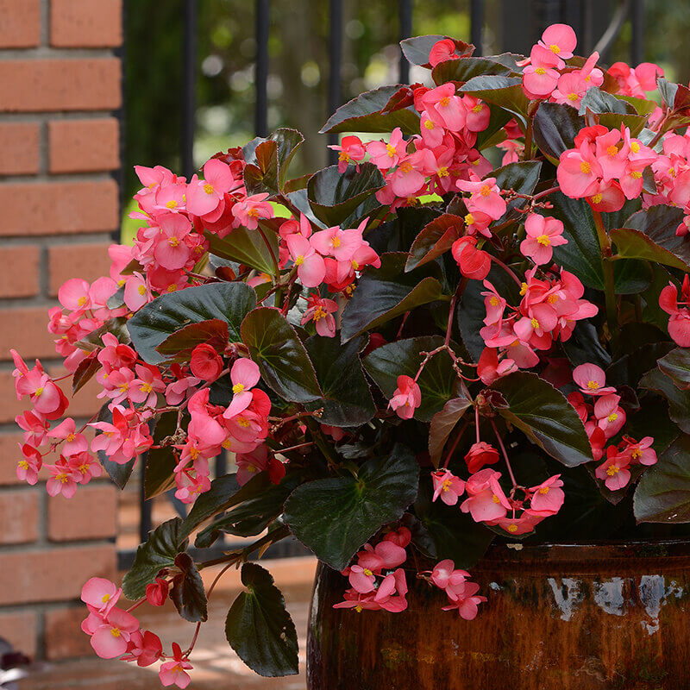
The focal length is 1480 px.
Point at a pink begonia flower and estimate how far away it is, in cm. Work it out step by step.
Location: (241, 385)
Edge pixels: (232, 417), (248, 359)
Span in the image = √((248 - 232)² + (417 - 359)²) = 60 px
Physical span ≈ 5.2 cm
Depth = focal length × physical span / span in the image = 1480 × 5.2 / 60 = 128.3 cm
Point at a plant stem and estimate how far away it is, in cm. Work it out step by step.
Location: (607, 280)
Edge pixels: (597, 211), (616, 348)
Span in the image = √((616 - 597)² + (348 - 211)²) = 138 px
Physical span ≈ 13.0 cm
Depth = focal length × physical span / span in the image = 1480 × 13.0 / 138 = 139.4 cm
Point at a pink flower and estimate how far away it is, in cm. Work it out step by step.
Location: (210, 188)
Edge pixels: (192, 212), (226, 164)
Span in the image = √((226 - 192)² + (212 - 164)²) = 59 px
Physical span ≈ 5.5 cm
Depth = focal length × physical span / span in the image = 1480 × 5.5 / 59 = 138.0 cm
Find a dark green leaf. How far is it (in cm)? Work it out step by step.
Location: (352, 505)
Edge pixels: (298, 538), (417, 466)
Span in the image = √((417 - 298)² + (538 - 466)²) = 139 px
Physical span ≈ 12.9 cm
Depth = focal length × physical span / span in the image = 1480 × 12.9 / 139 = 137.4 cm
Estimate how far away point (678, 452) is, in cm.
136.4
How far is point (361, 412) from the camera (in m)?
1.357
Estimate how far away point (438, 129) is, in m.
1.403
